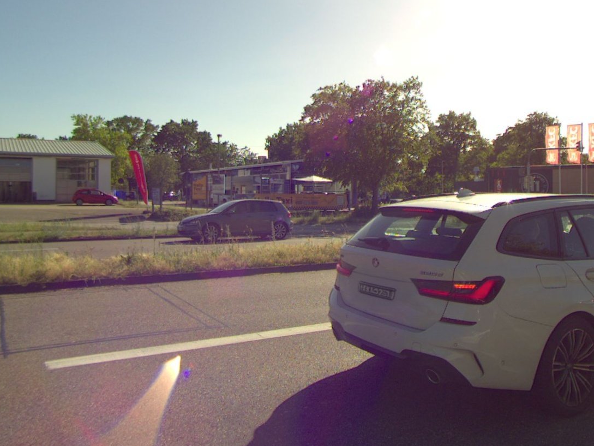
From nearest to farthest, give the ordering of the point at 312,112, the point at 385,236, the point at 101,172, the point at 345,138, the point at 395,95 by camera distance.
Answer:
the point at 385,236 < the point at 345,138 < the point at 312,112 < the point at 395,95 < the point at 101,172

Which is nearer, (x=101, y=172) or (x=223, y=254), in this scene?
(x=223, y=254)

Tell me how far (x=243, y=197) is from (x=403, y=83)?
1214 centimetres

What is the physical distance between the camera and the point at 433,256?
3.45 meters

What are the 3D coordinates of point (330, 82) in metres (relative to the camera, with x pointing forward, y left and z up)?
(30.86, -1.95, 7.90)

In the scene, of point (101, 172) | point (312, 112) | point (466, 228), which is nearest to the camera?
point (466, 228)

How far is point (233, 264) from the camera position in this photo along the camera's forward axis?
30.6 feet

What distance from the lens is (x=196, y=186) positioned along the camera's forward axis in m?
35.5

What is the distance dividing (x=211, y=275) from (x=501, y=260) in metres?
5.99

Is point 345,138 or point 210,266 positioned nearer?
point 210,266

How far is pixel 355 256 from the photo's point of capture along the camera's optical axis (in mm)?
4017

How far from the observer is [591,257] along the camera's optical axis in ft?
12.8

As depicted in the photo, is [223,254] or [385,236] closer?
[385,236]

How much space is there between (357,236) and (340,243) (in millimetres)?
172

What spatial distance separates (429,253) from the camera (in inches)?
138

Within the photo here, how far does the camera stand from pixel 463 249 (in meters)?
3.45

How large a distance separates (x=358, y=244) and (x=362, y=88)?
29636mm

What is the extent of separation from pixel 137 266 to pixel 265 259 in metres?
2.31

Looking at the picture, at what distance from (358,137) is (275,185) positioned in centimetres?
1427

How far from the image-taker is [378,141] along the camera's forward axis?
101 feet

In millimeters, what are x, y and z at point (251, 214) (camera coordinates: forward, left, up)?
(19237, 1638, 296)

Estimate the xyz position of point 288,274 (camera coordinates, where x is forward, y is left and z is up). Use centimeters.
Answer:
(891, 14, -81)

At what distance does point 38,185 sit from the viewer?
51931mm
